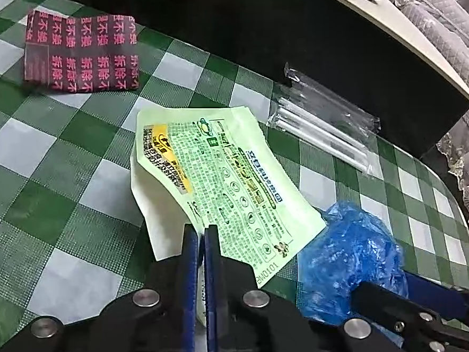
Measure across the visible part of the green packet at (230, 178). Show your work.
True span ~ 10.2 cm
Edge pixels: (168, 109), (297, 252)
Span in the image = sqrt((297 - 168)**2 + (252 - 109)**2) = 193 px
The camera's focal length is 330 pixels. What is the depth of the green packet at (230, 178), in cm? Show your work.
Depth = focal length * true span / span in the image = 330 * 10.2 / 193 = 17.4 cm
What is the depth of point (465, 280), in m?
0.211
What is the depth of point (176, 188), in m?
0.134
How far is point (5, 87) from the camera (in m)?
0.170
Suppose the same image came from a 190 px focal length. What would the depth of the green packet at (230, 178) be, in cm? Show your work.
Depth = focal length * true span / span in the image = 190 * 10.2 / 193 = 10.0 cm
